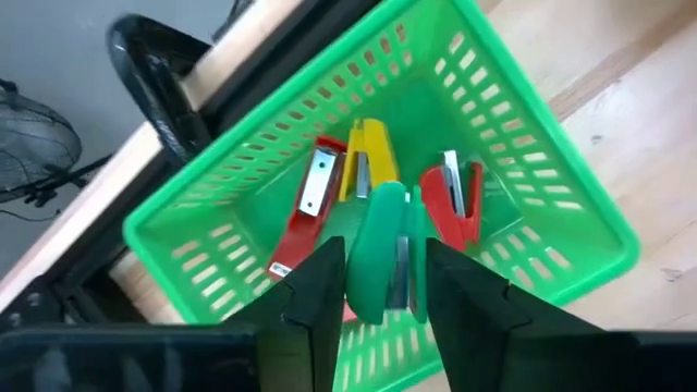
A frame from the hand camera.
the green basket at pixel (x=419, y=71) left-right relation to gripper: right
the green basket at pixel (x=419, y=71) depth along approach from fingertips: 0.074 meters
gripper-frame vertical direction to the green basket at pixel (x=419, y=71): up
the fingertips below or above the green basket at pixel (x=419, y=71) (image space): below
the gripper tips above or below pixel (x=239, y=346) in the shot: above
